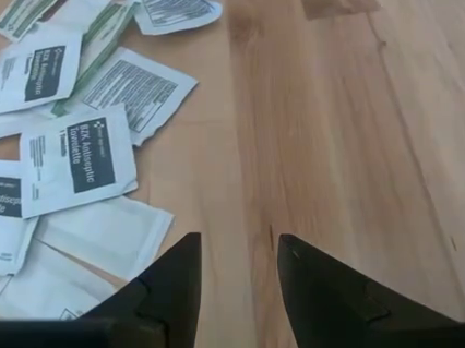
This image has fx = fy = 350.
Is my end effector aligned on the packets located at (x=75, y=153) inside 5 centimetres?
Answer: no
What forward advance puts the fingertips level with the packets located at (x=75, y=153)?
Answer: 7 centimetres
